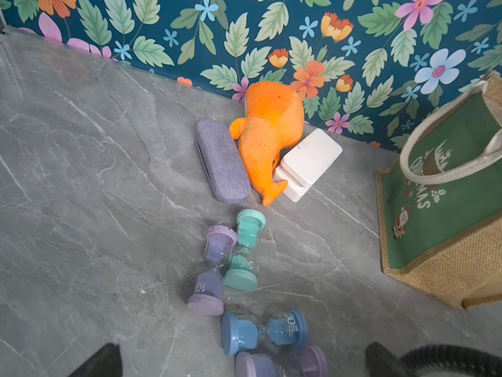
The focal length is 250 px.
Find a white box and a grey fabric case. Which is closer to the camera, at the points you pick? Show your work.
White box: pixel (316, 151), depth: about 45.3 cm
Grey fabric case: pixel (225, 171), depth: about 38.2 cm
Comparison: 38.2 < 45.3
Closer: grey fabric case
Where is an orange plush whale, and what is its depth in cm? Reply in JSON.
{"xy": [270, 131], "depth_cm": 41.9}
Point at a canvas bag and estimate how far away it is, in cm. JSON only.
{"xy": [490, 233], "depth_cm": 31.8}
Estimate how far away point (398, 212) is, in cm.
45.8
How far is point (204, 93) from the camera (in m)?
0.51
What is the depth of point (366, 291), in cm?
40.9
